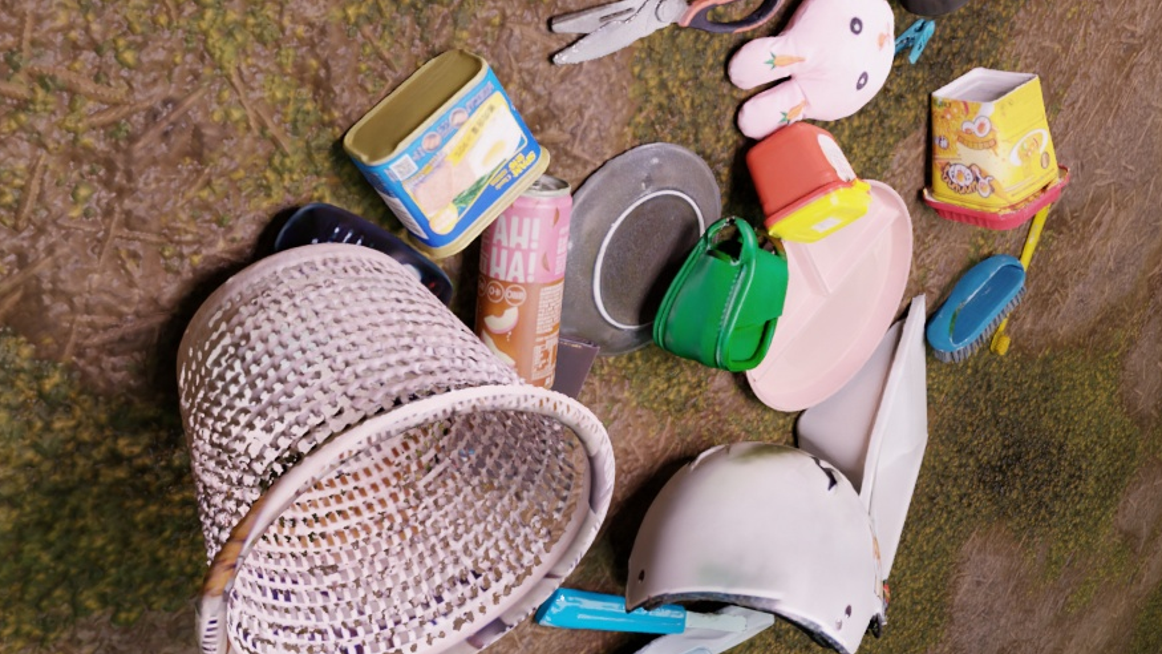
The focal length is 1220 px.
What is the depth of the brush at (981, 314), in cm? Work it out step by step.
Edges: (1017, 258), (935, 357)
Real span across the view: about 13.8 cm
Span in the image = sqrt((1017 - 935)^2 + (357 - 258)^2) = 129 px
Depth = focal length * real span / span in the image = 1220 * 13.8 / 129 = 130.5 cm
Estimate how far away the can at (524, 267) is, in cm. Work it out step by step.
Edges: (545, 173), (524, 381)
Real span across the view: about 14.1 cm
Span in the image = sqrt((545 - 524)^2 + (381 - 173)^2) = 209 px
Depth = focal length * real span / span in the image = 1220 * 14.1 / 209 = 82.3 cm
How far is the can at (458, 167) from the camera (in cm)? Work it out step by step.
Edges: (399, 85), (497, 217)
Real span across the view: about 10.1 cm
Span in the image = sqrt((497 - 399)^2 + (217 - 85)^2) = 164 px
Depth = focal length * real span / span in the image = 1220 * 10.1 / 164 = 75.1 cm
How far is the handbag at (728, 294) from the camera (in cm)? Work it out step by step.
Edges: (744, 219), (681, 357)
Real span across the view: about 12.0 cm
Span in the image = sqrt((744 - 681)^2 + (357 - 219)^2) = 152 px
Depth = focal length * real span / span in the image = 1220 * 12.0 / 152 = 96.3 cm
